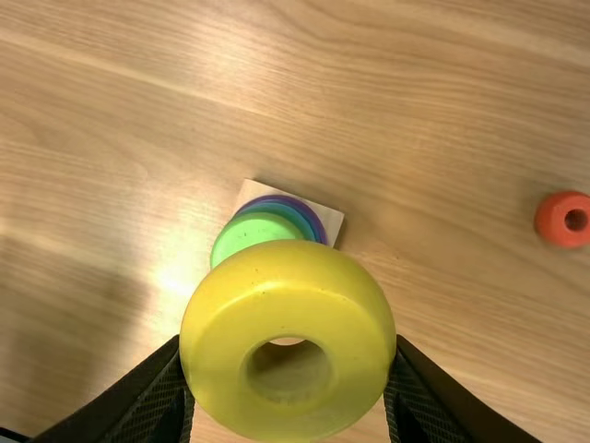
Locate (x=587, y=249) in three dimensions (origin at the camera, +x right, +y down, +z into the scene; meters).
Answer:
(0.242, 0.022, 0.287)

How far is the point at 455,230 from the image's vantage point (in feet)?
0.961

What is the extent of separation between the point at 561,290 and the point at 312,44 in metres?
0.287

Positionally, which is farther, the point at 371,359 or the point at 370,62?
the point at 370,62

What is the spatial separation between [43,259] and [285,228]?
0.849ft

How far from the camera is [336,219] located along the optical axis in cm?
27.9

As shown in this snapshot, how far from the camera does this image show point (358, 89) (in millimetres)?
292

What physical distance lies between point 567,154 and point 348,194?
0.177 meters

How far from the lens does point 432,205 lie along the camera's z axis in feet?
0.961

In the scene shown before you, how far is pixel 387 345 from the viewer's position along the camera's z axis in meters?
0.078

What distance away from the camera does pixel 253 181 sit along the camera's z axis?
282mm

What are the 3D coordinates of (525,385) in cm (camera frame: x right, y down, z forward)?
(19.8, 13.6, 29.6)

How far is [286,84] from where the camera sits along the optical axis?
0.295 meters

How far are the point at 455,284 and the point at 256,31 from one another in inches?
10.50

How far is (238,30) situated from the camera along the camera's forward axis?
29.5 cm

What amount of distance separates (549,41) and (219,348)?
1.137 feet

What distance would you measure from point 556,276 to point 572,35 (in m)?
0.192

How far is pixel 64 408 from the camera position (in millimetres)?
323

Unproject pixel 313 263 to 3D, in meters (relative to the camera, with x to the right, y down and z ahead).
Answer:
(0.005, 0.009, 0.076)

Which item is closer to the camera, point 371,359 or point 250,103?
point 371,359

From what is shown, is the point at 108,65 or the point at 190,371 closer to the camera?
the point at 190,371
